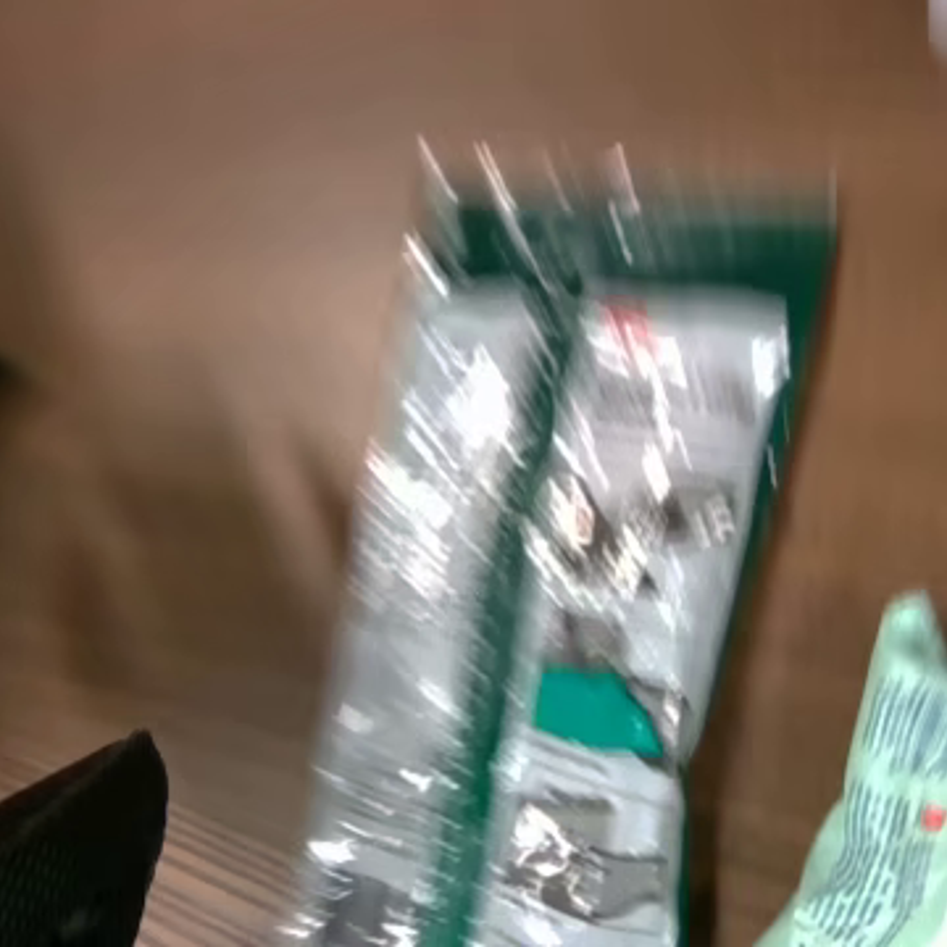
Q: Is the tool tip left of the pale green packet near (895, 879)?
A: yes
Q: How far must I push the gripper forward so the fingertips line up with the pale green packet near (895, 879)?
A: Close to 3.3 in.
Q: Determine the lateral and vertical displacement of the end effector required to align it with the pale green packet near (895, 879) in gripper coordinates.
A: It's 3.2 in right and 4.5 in down in the gripper's frame.
